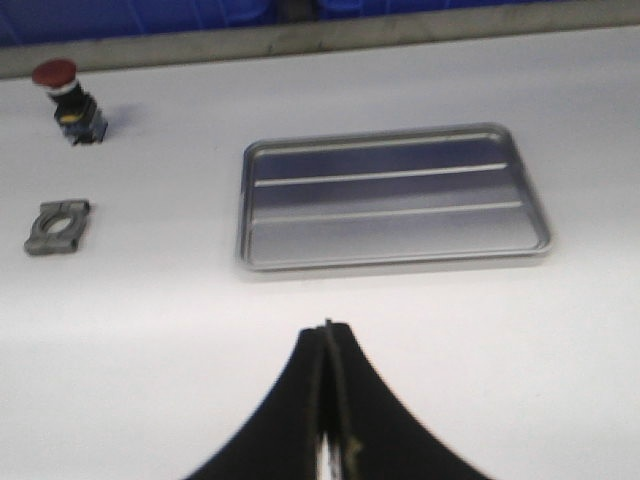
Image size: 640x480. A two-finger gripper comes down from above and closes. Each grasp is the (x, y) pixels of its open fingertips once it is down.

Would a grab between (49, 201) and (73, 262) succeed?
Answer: Yes

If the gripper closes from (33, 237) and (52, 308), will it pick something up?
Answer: No

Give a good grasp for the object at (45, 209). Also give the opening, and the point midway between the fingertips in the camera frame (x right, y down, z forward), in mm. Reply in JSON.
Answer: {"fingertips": [[24, 233], [98, 227]], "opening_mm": 62, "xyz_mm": [-211, 2, 410]}

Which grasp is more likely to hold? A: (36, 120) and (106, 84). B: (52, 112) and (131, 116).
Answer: A

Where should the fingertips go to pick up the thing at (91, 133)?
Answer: [[36, 111], [99, 87]]

